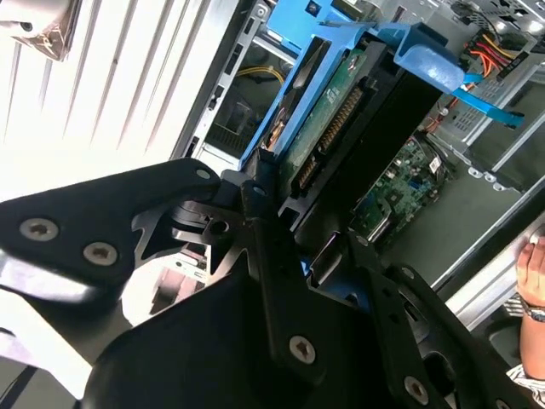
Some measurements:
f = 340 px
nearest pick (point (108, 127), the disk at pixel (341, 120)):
The disk at pixel (341, 120)
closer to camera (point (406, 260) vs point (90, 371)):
Point (90, 371)
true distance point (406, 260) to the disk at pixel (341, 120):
17.1 inches
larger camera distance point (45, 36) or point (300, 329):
Point (45, 36)
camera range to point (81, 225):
2.8 inches
